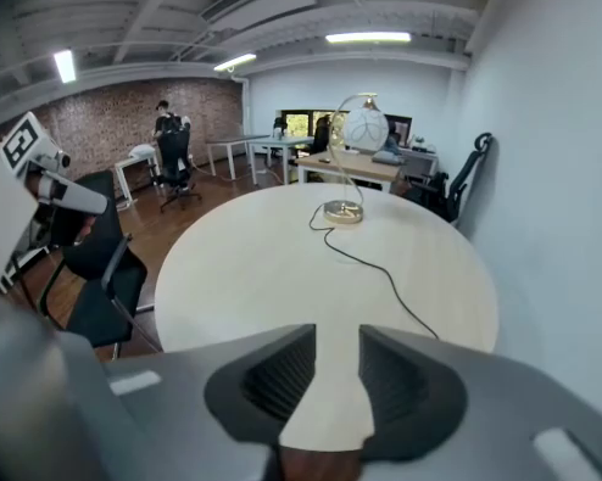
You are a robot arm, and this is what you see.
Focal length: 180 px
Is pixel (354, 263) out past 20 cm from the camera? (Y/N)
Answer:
Y.
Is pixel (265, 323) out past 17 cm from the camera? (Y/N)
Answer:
Y.
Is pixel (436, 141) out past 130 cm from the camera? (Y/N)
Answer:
Y.
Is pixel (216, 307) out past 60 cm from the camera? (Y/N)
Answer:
N.
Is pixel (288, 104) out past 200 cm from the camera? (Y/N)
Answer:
Y.
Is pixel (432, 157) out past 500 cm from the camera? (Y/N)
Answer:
N.
